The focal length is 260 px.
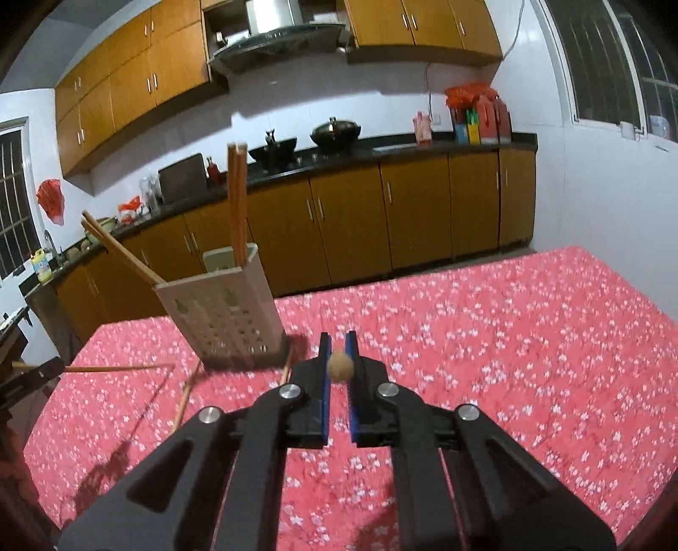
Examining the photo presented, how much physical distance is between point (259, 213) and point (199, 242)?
16.22 inches

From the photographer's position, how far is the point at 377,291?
419 millimetres

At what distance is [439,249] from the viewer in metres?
1.539

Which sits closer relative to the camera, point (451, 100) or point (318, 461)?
point (318, 461)

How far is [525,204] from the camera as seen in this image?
1426 mm

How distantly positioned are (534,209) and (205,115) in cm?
252.5

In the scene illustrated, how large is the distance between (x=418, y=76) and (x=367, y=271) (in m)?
1.555

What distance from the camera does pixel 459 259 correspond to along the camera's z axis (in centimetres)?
163.5

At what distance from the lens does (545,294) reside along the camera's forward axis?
1.046 feet

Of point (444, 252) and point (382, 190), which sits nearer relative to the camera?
point (382, 190)

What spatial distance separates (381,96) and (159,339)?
195.3cm

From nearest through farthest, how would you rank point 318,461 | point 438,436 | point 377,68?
point 438,436 → point 318,461 → point 377,68

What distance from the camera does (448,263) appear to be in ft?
5.342

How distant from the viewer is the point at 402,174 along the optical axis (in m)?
1.308

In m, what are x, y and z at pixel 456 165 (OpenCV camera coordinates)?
(0.680, -0.639, 1.293)

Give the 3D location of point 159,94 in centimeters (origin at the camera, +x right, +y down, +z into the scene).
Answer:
(-115.0, -117.3, 106.1)

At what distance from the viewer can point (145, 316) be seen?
156.2 cm

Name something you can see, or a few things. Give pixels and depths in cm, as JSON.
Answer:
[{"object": "utensil holder", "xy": [225, 313], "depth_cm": 26.8}, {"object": "desk", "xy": [487, 339], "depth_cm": 28.0}, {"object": "red cloth", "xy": [509, 339], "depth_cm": 26.9}]
